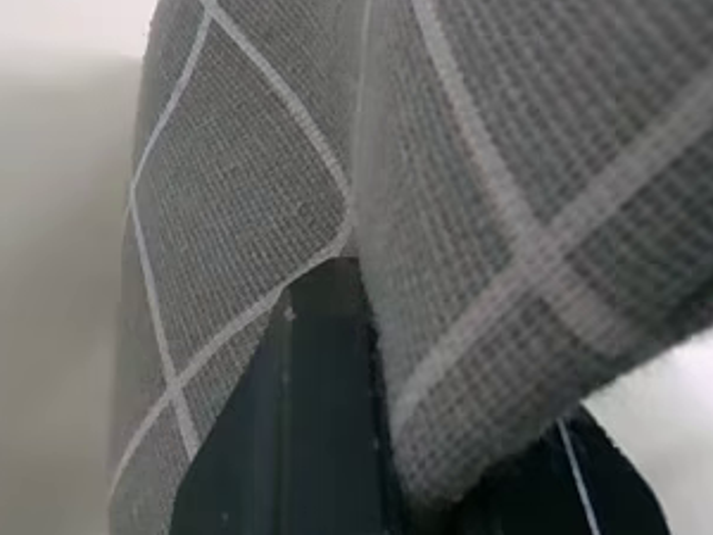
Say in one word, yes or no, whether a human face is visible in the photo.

No

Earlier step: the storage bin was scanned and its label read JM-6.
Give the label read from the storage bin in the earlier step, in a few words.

JM-6

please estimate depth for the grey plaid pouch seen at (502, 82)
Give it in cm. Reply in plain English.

Roughly 6.5 cm.

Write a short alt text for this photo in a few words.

Gripper pressed against grey checked cloth

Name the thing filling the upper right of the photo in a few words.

Grey checked fabric

